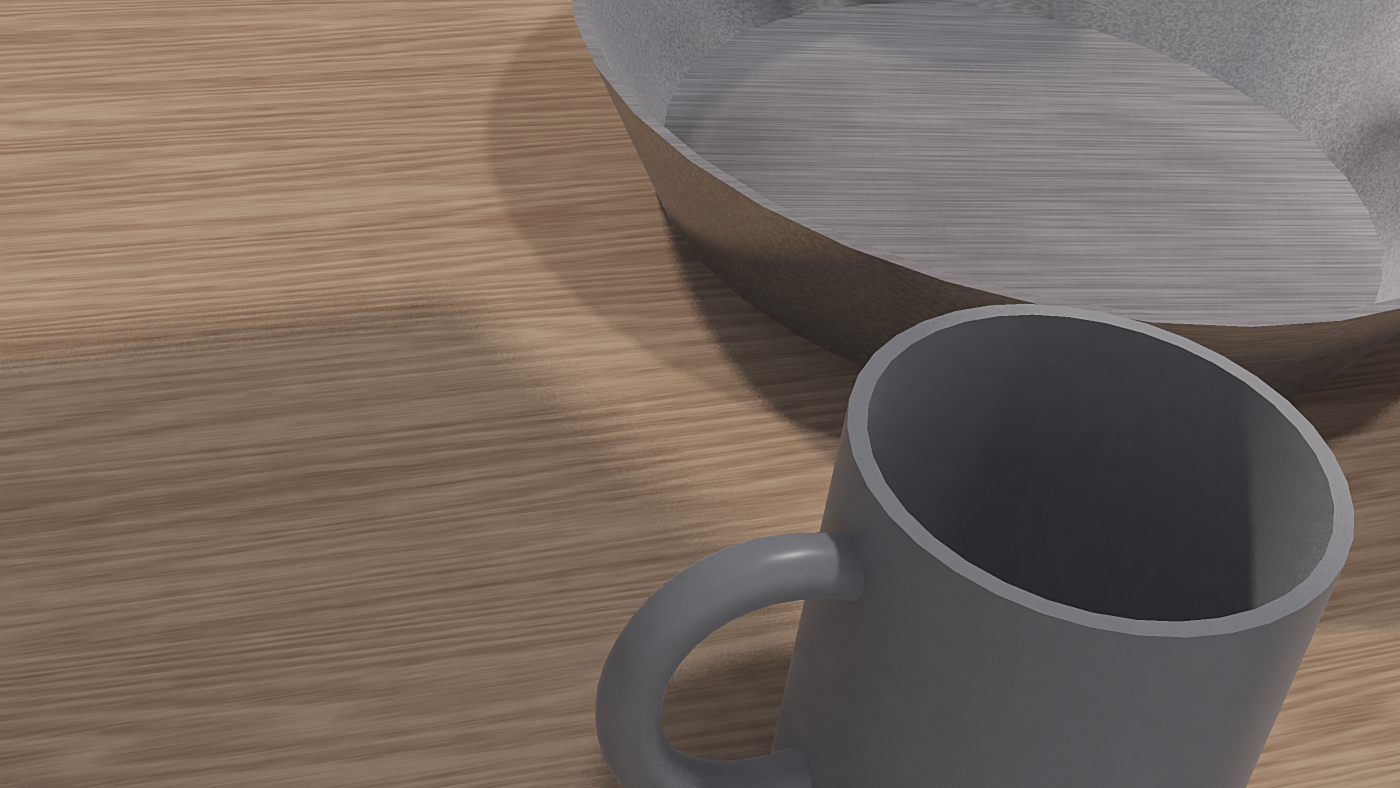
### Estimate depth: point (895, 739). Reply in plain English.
The z-distance from the camera to point (895, 739) is 30.1 cm.

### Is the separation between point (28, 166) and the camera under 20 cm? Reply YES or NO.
NO

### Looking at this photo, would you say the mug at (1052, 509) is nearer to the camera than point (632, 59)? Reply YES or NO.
YES

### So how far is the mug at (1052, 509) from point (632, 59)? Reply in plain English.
Taking depth into account, the mug at (1052, 509) and point (632, 59) are 20.0 cm apart.

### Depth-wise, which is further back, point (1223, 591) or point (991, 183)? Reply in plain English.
Of the two, point (1223, 591) and point (991, 183), the farther is point (991, 183).

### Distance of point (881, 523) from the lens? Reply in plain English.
The z-distance from the camera to point (881, 523) is 28.8 cm.

